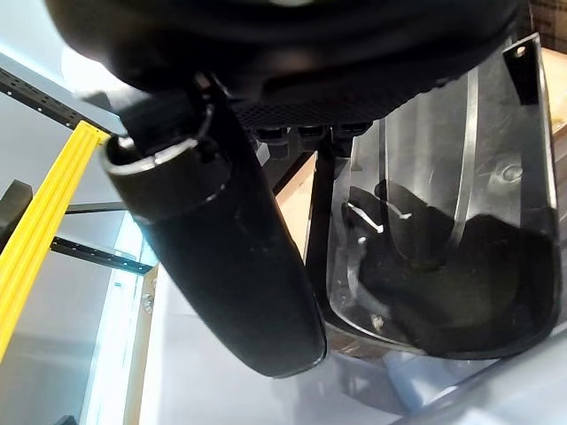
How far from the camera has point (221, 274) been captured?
2.68 inches

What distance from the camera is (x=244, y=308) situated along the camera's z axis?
7.4 centimetres

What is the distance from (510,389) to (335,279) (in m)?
0.12

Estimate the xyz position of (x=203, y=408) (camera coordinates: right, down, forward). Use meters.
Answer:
(-0.058, 0.139, 0.197)

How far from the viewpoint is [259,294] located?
73 mm

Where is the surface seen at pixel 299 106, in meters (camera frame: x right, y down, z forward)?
(0.004, -0.027, 0.064)

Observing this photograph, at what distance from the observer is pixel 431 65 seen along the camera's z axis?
0.06 meters

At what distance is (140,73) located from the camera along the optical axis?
5.2 cm

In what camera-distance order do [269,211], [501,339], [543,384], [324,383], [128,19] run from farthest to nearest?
[324,383] > [501,339] > [543,384] > [269,211] > [128,19]

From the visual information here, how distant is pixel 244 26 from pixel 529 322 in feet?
0.56

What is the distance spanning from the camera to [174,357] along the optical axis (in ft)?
0.71

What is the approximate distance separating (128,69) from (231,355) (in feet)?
0.80

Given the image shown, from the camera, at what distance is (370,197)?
0.21 m

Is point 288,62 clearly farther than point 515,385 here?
No

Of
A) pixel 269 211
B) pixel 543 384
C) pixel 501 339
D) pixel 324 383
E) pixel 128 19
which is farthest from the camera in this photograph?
pixel 324 383

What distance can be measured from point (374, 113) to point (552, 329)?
0.427 ft

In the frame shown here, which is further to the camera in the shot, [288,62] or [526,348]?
[526,348]

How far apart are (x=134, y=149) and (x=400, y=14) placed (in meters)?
0.06

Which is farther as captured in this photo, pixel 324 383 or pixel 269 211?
pixel 324 383

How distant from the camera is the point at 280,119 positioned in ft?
0.23

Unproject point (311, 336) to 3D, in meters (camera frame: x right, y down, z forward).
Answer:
(0.010, 0.038, 0.088)

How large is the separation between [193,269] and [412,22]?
6.8 centimetres

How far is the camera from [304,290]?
0.08 metres
